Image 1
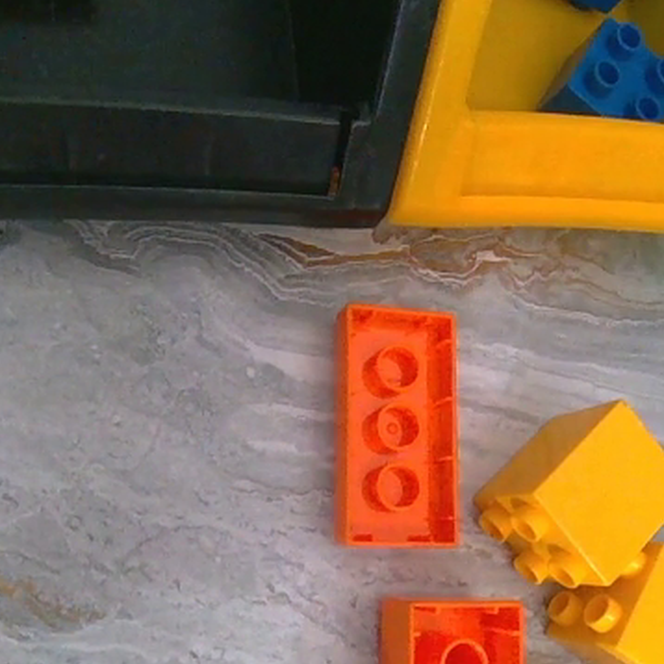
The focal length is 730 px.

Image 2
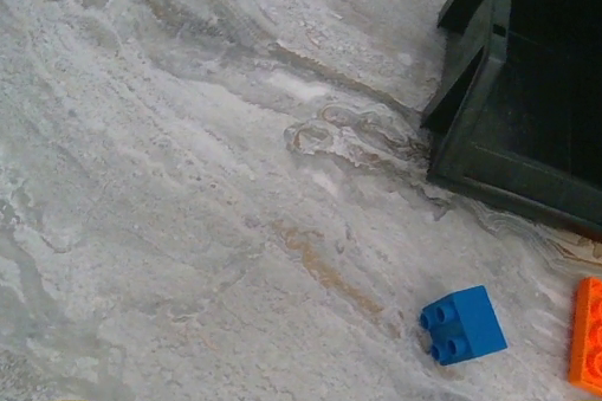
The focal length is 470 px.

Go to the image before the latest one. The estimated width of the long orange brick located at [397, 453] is 3 cm.
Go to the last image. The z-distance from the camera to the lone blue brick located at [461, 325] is 21 cm.
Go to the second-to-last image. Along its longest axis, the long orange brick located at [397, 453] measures 6 cm.
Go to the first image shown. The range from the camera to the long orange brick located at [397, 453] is 20 cm.
